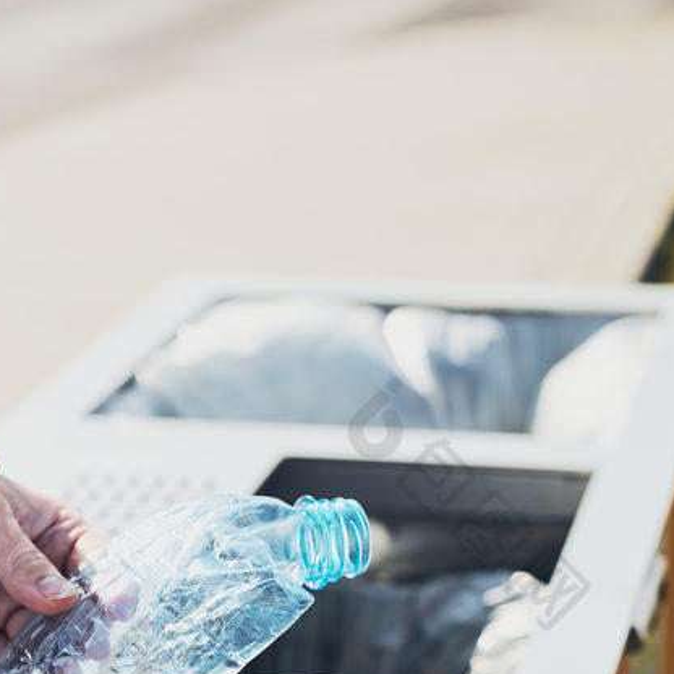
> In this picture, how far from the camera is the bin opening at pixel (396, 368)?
1.79 m.
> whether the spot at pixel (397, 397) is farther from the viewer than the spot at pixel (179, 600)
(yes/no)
Yes.
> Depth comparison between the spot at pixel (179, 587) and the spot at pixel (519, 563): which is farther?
The spot at pixel (519, 563).
